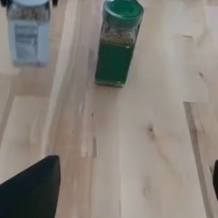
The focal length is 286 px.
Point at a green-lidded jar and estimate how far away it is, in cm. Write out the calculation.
Location: (118, 38)
Opposite edges: (100, 34), (135, 39)
Size in the image = √((135 - 100)² + (39 - 34)²) = 35 px
Actual size ≈ 4.1 cm
Distance = focal length · actual size / size in the image = 286 · 4.1 / 35 = 33.5 cm
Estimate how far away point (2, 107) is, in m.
0.345
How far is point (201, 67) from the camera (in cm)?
44.9
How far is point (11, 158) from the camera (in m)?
0.305
